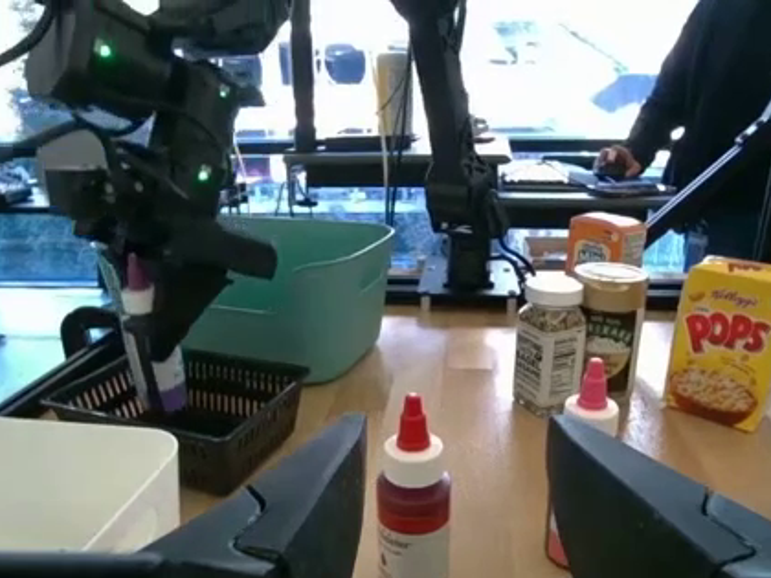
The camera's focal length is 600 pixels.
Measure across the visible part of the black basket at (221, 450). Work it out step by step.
Actual size ≈ 16.7 cm
Edges: (49, 399), (287, 434)
Size in pixels = √((287 − 49)² + (434 − 399)²) = 241 px
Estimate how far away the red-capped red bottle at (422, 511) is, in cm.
27.8
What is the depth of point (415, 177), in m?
1.188
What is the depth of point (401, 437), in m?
0.269
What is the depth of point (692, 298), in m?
0.465
